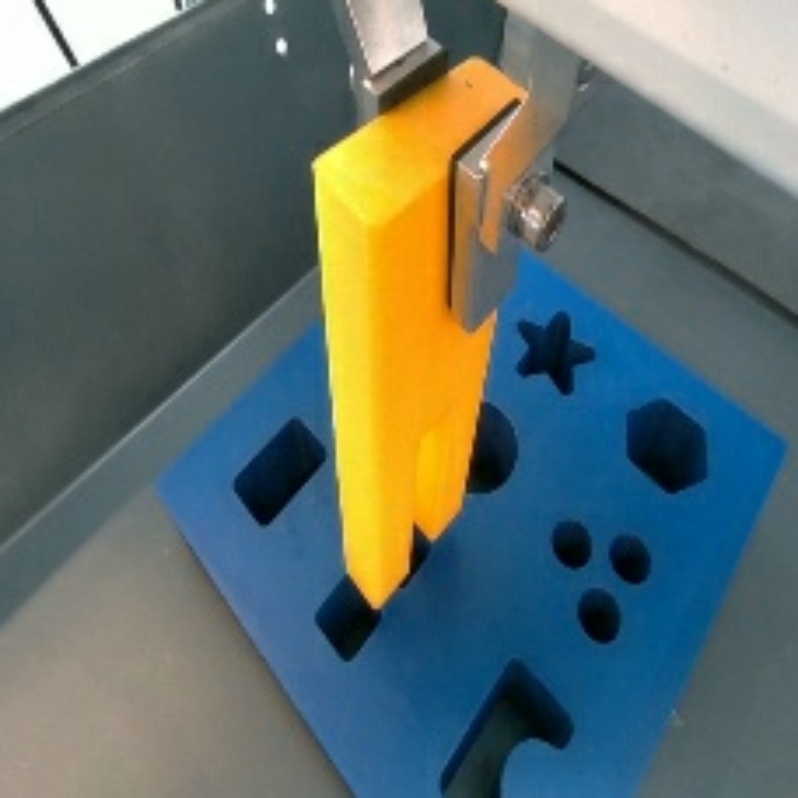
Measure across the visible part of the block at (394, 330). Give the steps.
Actual span ≈ 15.0 cm
Edges: (365, 595), (422, 91)
Apparent span = √((422 − 365)² + (595 − 91)²) = 507 px
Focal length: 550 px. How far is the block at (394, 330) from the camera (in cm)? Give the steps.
Distance from the camera = focal length × actual span / apparent span = 550 × 15.0 / 507 = 16.3 cm
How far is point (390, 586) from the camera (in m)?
0.220
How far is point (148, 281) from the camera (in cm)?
33.3
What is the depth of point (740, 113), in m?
0.064
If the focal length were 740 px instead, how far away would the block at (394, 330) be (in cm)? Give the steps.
Distance from the camera = focal length × actual span / apparent span = 740 × 15.0 / 507 = 21.9 cm
